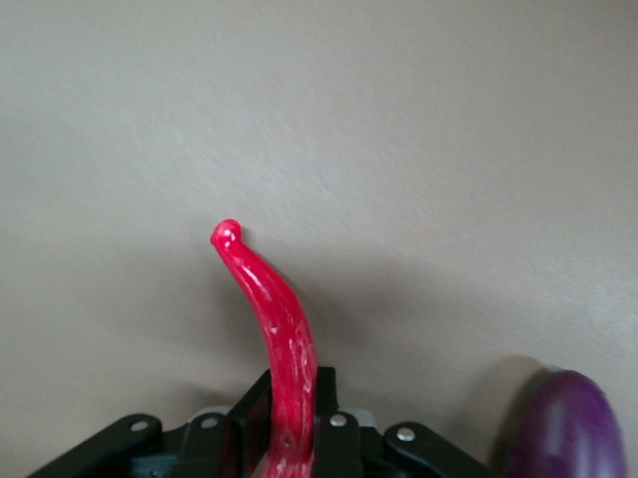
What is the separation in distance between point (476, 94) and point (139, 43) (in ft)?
0.443

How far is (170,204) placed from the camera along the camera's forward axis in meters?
0.156

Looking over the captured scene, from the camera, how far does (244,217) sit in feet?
0.518

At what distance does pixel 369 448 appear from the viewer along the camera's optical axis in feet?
0.367

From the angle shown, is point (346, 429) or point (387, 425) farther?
point (387, 425)

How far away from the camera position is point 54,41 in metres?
0.153

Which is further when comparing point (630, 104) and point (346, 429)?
point (630, 104)

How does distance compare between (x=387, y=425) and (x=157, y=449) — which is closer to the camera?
(x=157, y=449)

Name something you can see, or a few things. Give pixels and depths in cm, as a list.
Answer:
- red chili pepper [270, 308]: 14.3 cm

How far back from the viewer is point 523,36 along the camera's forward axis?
0.527 feet

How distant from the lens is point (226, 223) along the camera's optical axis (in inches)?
5.92

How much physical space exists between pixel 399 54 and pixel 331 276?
92mm

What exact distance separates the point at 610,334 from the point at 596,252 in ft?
0.116

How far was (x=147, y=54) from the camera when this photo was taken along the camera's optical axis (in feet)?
0.507

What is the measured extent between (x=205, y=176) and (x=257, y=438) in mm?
97

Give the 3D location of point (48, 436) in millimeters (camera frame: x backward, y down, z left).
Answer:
(-157, 78, 107)

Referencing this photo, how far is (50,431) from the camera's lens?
157 millimetres

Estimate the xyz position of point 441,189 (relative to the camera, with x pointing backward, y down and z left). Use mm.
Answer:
(-161, -20, -50)
